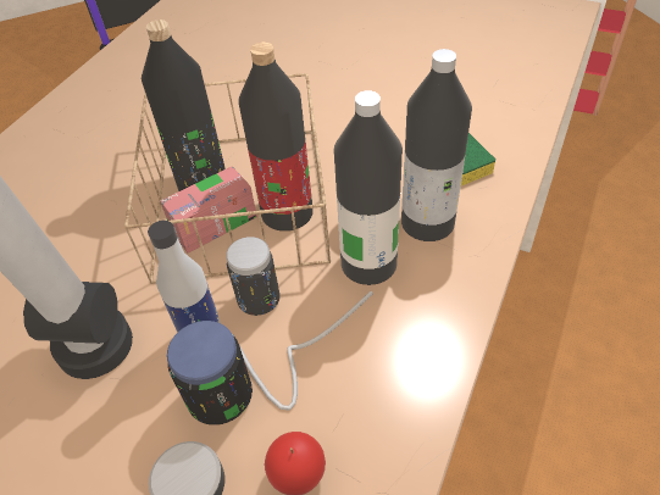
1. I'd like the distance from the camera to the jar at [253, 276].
approx. 840 mm
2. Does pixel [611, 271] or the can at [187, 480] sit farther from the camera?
pixel [611, 271]
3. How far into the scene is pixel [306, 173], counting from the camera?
approx. 959 mm
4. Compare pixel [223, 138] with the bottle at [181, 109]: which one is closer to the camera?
the bottle at [181, 109]
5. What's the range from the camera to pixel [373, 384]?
approx. 831 mm
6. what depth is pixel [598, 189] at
approx. 2297 mm
